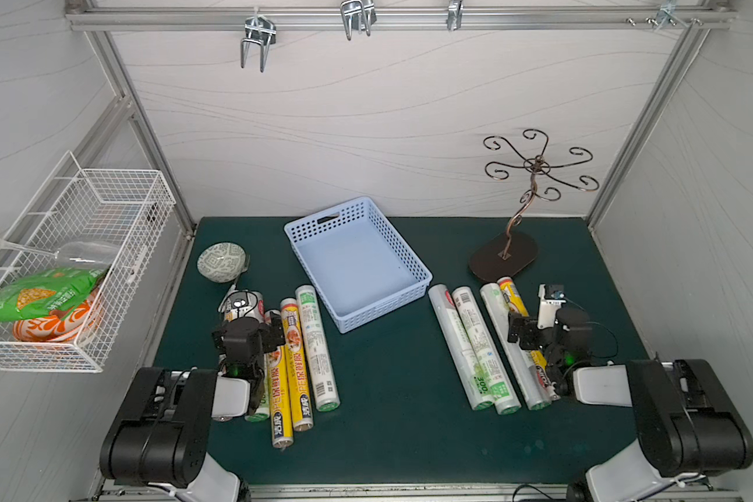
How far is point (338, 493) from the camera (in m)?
0.803
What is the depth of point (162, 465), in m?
0.443
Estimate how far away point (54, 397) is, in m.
0.731
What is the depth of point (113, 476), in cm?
45.6
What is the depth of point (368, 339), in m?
1.006
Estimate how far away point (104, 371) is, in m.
0.602
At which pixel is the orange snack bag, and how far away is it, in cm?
(60, 326), 63.5 cm
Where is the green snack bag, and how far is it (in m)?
(50, 292), 0.554 m
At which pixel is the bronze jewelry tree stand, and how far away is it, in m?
(506, 253), 1.134 m
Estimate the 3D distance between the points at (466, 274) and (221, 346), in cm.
63.5
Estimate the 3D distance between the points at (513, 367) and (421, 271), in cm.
30.1
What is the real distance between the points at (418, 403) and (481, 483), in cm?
18.5
